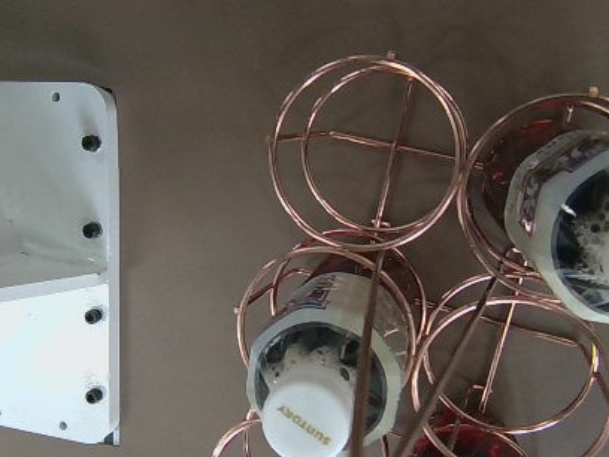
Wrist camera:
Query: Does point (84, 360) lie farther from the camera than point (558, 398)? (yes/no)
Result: yes
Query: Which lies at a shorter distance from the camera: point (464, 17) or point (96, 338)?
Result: point (464, 17)
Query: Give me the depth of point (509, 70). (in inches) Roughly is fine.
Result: 16 in
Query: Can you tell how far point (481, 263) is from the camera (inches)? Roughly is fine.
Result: 16 in
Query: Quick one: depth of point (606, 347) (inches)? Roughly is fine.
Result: 16 in
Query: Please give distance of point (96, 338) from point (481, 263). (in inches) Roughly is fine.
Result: 11 in
